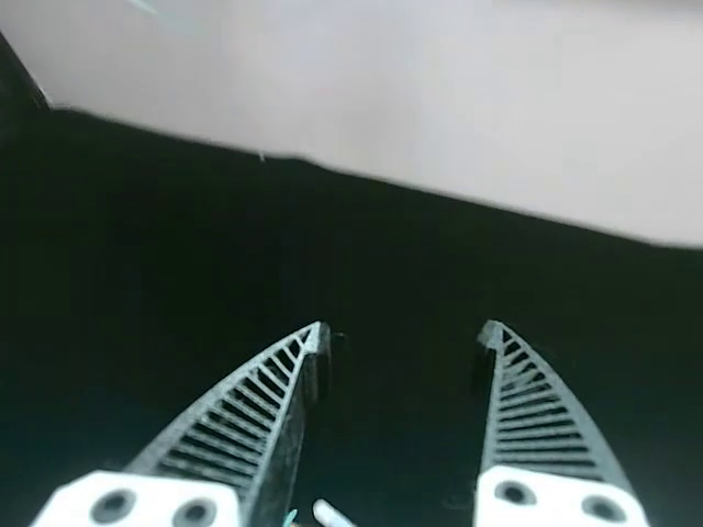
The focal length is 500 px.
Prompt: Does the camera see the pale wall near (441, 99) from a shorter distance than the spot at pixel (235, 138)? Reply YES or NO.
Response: YES

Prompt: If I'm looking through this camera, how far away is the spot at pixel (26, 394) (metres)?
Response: Somewhere near 0.463 metres.

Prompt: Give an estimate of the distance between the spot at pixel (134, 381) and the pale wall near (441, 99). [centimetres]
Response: The distance is about 37.5 centimetres.

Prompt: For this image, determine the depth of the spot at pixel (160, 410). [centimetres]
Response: 43.7 centimetres, roughly.

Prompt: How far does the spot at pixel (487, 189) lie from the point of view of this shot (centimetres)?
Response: 50.3 centimetres, roughly.

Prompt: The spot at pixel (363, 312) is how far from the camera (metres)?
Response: I'd say 0.464 metres.

